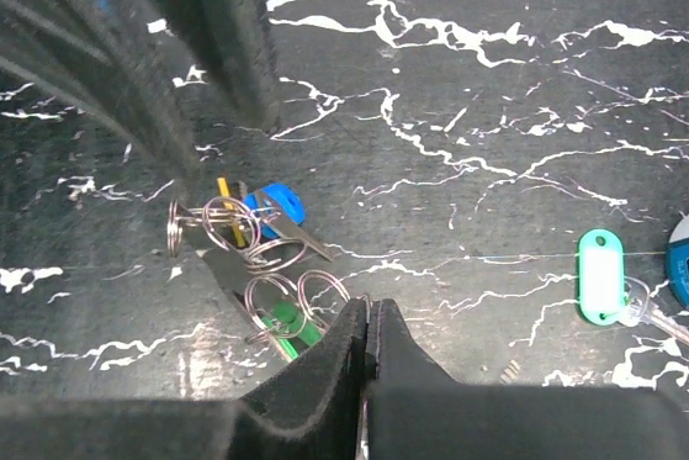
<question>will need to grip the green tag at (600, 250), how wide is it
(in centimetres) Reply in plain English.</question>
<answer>To grasp the green tag at (600, 250), the gripper must open about 2.2cm.</answer>
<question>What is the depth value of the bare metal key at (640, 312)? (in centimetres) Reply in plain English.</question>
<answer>Measured from the camera, the bare metal key at (640, 312) is 26.9cm away.</answer>
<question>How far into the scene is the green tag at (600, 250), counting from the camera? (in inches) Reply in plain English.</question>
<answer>The green tag at (600, 250) sits 10.7in from the camera.</answer>
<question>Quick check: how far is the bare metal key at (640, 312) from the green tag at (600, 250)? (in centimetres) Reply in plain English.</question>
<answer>A string stretched from the bare metal key at (640, 312) to the green tag at (600, 250) would measure 3.7cm.</answer>
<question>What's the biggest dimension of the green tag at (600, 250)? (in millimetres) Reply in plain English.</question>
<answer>The real-world length of the green tag at (600, 250) comes to approximately 49mm.</answer>
